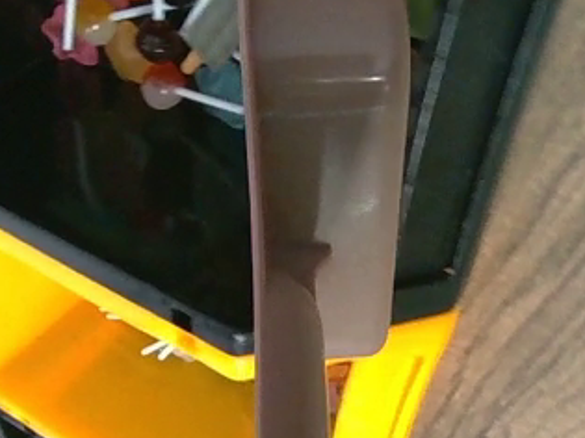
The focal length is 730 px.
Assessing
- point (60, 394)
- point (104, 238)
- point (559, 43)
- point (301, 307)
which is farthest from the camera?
point (60, 394)

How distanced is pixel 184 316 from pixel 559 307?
0.115m

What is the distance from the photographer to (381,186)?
11.6 cm

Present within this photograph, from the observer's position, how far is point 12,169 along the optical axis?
22.3cm

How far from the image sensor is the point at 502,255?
0.222 metres

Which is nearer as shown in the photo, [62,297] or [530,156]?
[530,156]

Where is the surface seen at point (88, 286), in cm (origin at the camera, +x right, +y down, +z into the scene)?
(-5.8, 2.0, 20.5)

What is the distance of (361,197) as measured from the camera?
11.7 centimetres

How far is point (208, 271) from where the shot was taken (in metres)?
0.197

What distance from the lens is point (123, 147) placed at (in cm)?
23.4

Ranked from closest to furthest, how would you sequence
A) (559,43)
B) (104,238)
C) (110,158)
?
(559,43) < (104,238) < (110,158)

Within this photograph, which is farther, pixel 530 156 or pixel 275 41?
pixel 530 156

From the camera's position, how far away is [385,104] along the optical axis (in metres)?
0.107

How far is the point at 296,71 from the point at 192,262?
0.105 meters

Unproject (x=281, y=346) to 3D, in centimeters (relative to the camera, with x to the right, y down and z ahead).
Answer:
(-0.2, 1.7, 9.7)

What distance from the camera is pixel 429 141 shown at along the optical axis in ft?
0.551

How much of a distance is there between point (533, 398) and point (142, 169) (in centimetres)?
15.2

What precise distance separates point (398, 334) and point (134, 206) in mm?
85

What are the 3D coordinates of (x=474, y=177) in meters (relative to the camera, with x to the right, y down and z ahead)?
(0.044, -0.010, 0.180)

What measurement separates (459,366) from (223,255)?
106 mm

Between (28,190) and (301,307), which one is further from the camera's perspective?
(28,190)

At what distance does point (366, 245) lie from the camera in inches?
4.85

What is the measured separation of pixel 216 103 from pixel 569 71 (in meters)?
0.107
